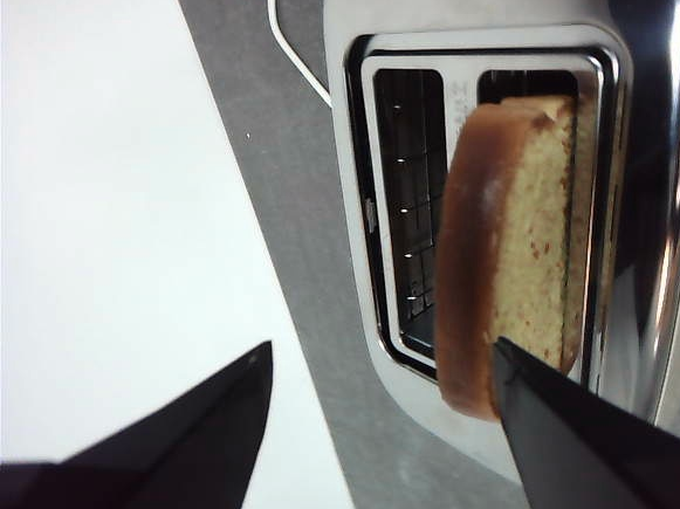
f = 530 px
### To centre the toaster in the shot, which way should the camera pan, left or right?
Right.

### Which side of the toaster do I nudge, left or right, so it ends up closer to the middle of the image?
Right.

